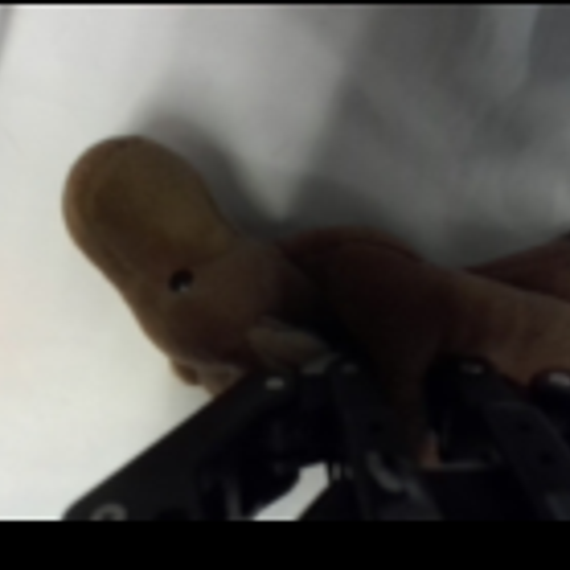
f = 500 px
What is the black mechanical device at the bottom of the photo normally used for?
Grasping and moving things
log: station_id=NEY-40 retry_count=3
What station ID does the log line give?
NEY-40
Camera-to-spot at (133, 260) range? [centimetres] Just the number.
13.8
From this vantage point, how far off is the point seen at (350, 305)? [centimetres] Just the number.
13.5
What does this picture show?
A brown stuffed animal with a dark eye lies on a pale surface, with black gripper fingers at the bottom of the view.
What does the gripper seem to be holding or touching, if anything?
A brown plush animal
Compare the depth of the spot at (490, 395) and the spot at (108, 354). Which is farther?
spot at (108, 354)
